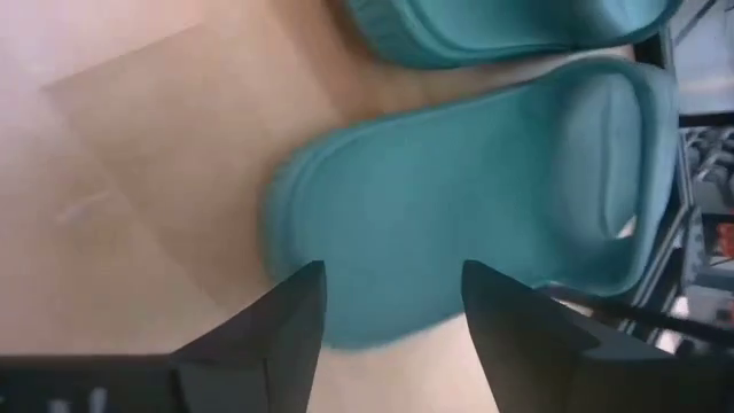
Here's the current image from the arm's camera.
Judging from the image, how far is the spot at pixel (301, 204) from the outer teal slide at pixel (482, 196)?
Answer:
Approximately 87 mm
Judging from the image, how far is the spot at pixel (332, 367) from the spot at pixel (712, 275)?
Answer:
Approximately 2542 mm
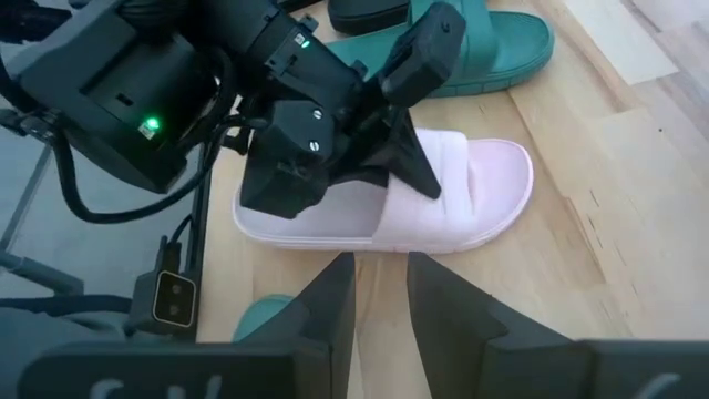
Judging from the image, how far is the pale pink slide at pixel (443, 200) from the spot at pixel (365, 29)?
Answer:
Approximately 285 mm
Judging from the image, how far is the spot at pixel (275, 231) from the spot at pixel (98, 229)?
Answer:
Approximately 1756 mm
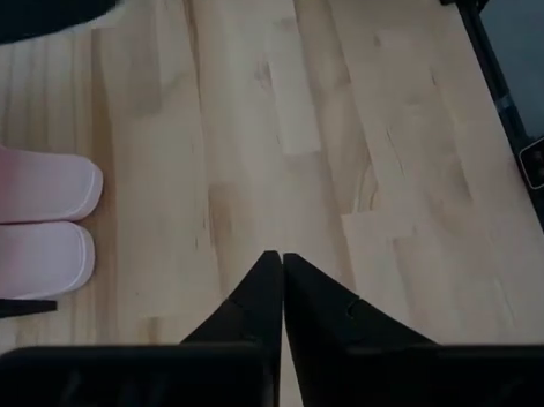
Judging from the image, how far is the spot at pixel (342, 145) from the table at pixel (282, 204)?
Answer:
Approximately 98 mm
Judging from the image, how far is the spot at pixel (140, 19) from the spot at pixel (127, 118)?
Answer:
Approximately 155 mm
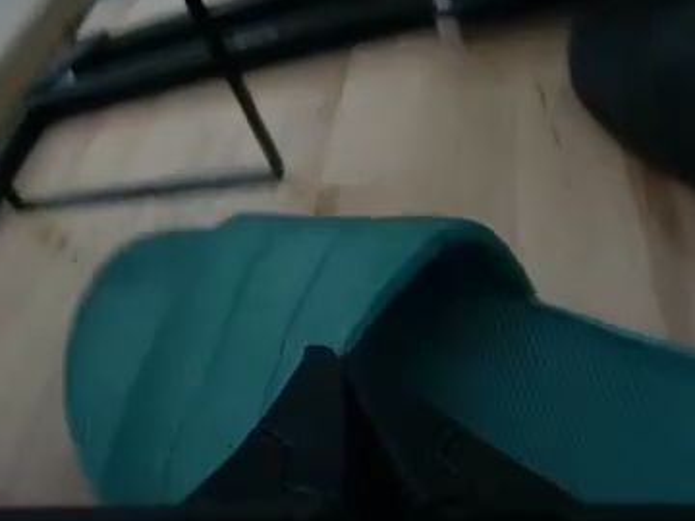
Judging from the image, how far is the spot at pixel (614, 317) from the spot at pixel (663, 109)?
Answer:
Approximately 73 mm
Judging from the image, how far is the spot at pixel (58, 107) from the spot at pixel (290, 496)?
Answer:
Approximately 476 mm
